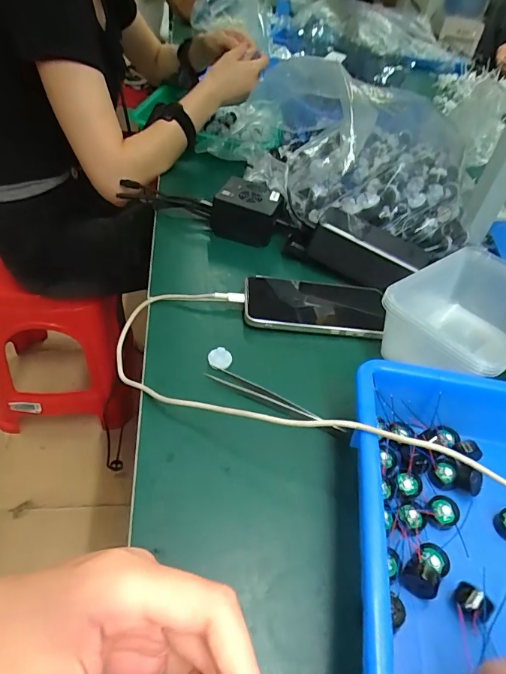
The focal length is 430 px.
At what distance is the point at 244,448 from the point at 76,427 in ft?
3.09

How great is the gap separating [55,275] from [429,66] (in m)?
1.69

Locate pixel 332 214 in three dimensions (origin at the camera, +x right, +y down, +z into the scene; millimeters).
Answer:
(98, -151, 529)

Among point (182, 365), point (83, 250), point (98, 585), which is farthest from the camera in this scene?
point (83, 250)

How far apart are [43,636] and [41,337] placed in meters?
1.34

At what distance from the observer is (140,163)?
608mm

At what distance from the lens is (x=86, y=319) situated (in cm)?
91.3

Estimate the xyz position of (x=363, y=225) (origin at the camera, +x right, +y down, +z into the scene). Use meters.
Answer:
(0.138, -0.139, 0.535)

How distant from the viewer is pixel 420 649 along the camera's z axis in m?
0.24

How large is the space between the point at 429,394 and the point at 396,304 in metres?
0.10

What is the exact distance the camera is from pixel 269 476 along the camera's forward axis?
319 millimetres

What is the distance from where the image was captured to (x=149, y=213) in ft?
1.94

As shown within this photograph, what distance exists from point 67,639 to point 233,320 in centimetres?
32.2

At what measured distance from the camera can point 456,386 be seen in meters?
0.33

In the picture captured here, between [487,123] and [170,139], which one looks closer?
[170,139]

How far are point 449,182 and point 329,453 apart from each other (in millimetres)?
416

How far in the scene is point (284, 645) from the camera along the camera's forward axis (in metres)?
0.24

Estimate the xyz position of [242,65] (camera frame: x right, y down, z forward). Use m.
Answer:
(-0.017, -0.431, 0.682)

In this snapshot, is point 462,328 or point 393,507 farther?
point 462,328

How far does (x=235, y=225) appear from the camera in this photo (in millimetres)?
548

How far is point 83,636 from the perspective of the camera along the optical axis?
0.476 ft

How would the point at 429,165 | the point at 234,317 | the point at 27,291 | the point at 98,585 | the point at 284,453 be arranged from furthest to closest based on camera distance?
the point at 27,291 > the point at 429,165 > the point at 234,317 > the point at 284,453 > the point at 98,585

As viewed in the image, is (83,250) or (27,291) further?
(27,291)
